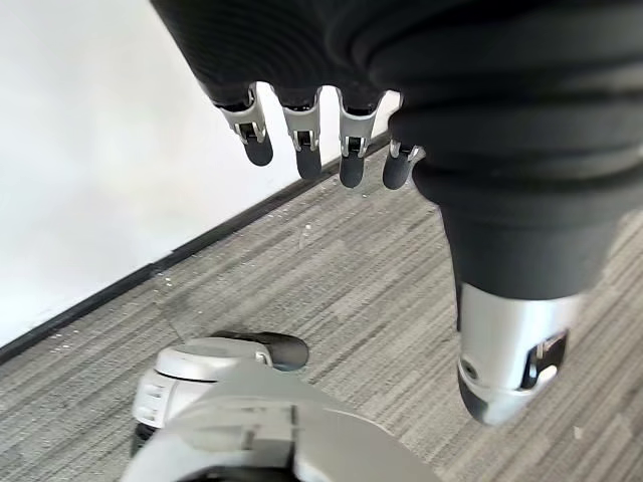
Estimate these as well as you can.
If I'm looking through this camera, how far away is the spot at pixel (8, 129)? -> 26.4 centimetres
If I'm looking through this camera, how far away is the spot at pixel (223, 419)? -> 12.0 centimetres
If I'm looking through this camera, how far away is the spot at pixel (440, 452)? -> 64.4 centimetres
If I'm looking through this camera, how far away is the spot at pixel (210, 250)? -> 60.1 centimetres
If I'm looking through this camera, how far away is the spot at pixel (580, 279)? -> 6.0 centimetres
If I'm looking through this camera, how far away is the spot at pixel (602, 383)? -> 77.0 centimetres
